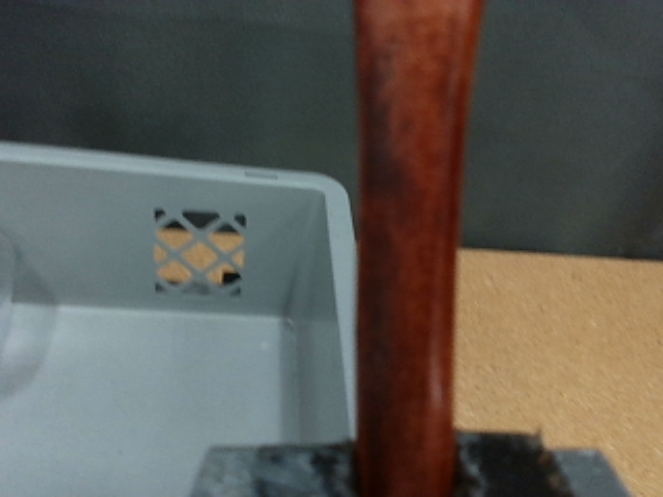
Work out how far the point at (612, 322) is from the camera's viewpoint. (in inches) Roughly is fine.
23

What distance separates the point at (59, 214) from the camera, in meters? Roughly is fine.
0.41

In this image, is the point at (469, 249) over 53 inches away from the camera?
no

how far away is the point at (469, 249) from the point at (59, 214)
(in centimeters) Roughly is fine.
40

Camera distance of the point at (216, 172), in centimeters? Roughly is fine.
40

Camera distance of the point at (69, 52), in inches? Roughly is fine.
19

